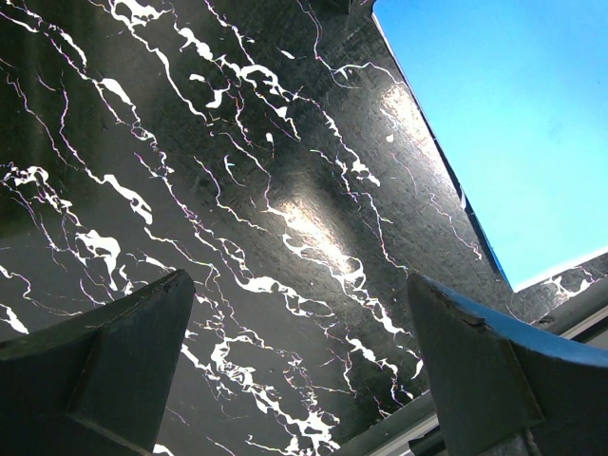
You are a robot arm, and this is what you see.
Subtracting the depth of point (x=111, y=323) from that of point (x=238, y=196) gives 207mm.
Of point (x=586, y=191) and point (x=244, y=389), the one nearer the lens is point (x=586, y=191).
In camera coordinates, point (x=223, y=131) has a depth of 282mm.
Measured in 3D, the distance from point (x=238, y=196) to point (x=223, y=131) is 51mm.
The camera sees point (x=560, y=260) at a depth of 272mm.
